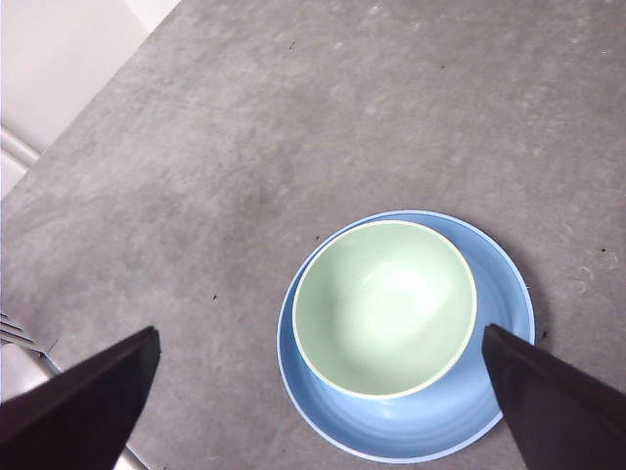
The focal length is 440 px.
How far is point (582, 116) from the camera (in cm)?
39.7
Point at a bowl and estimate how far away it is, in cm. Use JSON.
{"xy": [383, 307], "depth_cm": 37.3}
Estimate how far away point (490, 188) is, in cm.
39.7
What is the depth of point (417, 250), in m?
0.36
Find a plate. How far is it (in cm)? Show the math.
Position in the image: (460, 420)
Edge pixels: (350, 452), (453, 218)
Span in the image = sqrt((453 - 350)^2 + (452 - 218)^2) = 256 px
Physical span ≈ 19.7 cm
Distance = focal length * physical span / span in the image = 440 * 19.7 / 256 = 33.9 cm
